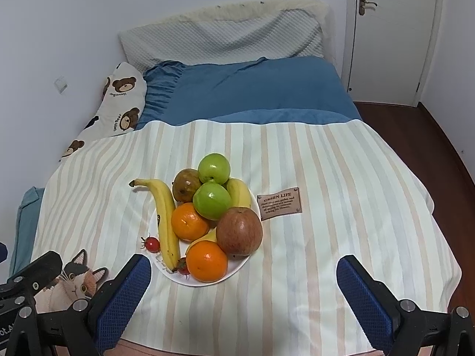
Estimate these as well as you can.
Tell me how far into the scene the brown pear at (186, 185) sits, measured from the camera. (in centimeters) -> Around 37.7 centimeters.
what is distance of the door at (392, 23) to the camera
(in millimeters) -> About 1191 millimeters from the camera.
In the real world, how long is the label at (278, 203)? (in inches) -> Roughly 2.8 inches at its longest.
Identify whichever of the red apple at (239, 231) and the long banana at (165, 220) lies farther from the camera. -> I'd go with the long banana.
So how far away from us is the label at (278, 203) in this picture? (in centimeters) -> The depth is 38.3 centimeters.
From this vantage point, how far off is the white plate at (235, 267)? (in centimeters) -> Its depth is about 33.7 centimeters.
